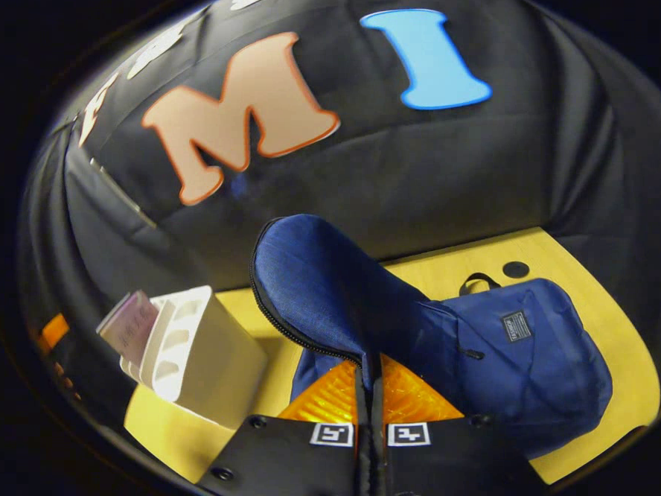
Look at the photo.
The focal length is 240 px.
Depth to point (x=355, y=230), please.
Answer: ~51.5 centimeters.
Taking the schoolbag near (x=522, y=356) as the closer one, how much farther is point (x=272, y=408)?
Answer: ~12.8 centimeters.
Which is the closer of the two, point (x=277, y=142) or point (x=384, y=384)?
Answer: Point (x=384, y=384).
